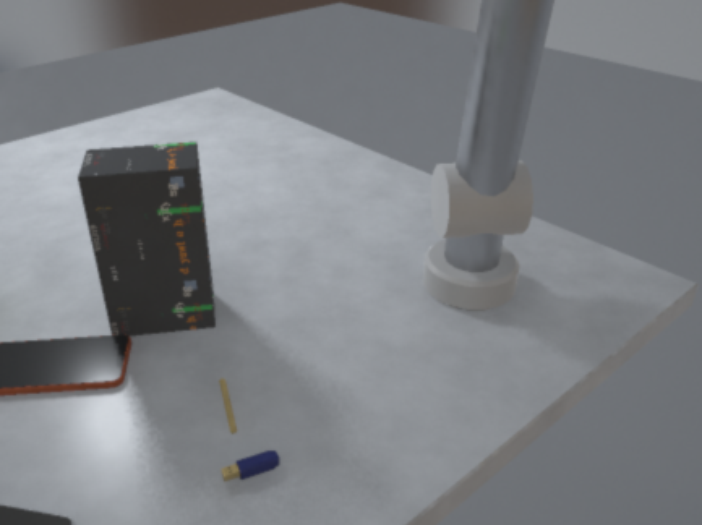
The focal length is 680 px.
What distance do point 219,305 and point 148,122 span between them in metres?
0.556

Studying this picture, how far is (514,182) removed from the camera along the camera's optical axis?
636 mm

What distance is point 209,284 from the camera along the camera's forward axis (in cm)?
62.4

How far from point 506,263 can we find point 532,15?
25.5 cm

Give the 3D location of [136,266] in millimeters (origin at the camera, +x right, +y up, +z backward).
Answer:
(-193, -4, -599)

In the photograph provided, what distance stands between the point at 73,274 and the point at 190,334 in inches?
7.10

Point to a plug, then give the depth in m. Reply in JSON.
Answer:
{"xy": [252, 465], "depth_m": 0.496}

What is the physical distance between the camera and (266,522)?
0.470 meters

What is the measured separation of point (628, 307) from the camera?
0.695 meters

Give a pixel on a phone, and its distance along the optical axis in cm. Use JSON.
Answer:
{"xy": [46, 367], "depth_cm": 58.6}

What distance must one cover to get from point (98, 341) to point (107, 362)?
0.113 ft

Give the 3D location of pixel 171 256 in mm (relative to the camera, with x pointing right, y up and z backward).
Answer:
(-162, 5, -601)

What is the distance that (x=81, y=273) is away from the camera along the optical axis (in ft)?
2.392

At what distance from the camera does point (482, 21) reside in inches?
21.48

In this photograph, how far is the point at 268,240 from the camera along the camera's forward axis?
79.4 cm

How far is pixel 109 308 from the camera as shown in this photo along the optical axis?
2.021ft

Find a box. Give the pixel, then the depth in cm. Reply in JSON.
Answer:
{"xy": [149, 237], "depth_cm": 58.6}
